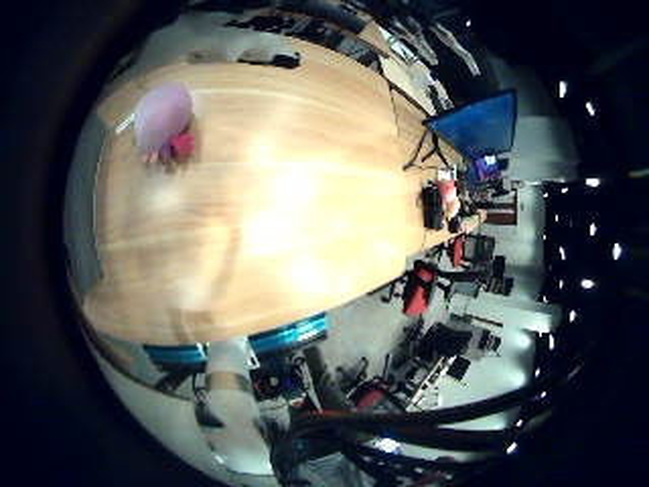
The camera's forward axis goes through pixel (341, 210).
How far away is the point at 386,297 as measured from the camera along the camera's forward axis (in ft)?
5.24

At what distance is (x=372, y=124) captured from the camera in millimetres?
389

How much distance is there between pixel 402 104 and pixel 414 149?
9.05 inches

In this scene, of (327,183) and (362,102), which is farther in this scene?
(362,102)

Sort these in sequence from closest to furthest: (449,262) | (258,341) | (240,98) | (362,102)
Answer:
(240,98) < (258,341) < (362,102) < (449,262)

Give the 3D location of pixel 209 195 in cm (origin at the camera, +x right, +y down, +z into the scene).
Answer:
(-21.1, -4.5, 19.9)

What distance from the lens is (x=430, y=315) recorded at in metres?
2.40

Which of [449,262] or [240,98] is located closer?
[240,98]

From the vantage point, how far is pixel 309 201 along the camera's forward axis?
11.74 inches

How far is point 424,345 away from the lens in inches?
66.94

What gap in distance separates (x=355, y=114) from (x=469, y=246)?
18.002 feet

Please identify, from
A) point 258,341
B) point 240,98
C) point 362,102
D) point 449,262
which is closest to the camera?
point 240,98

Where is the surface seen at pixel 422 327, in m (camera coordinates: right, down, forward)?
(1.440, 1.787, 2.076)

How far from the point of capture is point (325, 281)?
324 millimetres

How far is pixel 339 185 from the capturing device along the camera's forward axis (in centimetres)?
33.5

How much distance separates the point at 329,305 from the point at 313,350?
0.63m

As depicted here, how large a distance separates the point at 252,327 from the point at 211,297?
99mm

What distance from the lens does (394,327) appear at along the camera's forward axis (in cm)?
176.5

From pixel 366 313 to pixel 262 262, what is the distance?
1.53 metres

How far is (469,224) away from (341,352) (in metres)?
1.92

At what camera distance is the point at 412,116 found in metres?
0.61

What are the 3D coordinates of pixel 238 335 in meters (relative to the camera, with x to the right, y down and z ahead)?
(-0.199, 0.222, 0.219)

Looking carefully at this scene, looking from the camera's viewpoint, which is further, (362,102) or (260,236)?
(362,102)
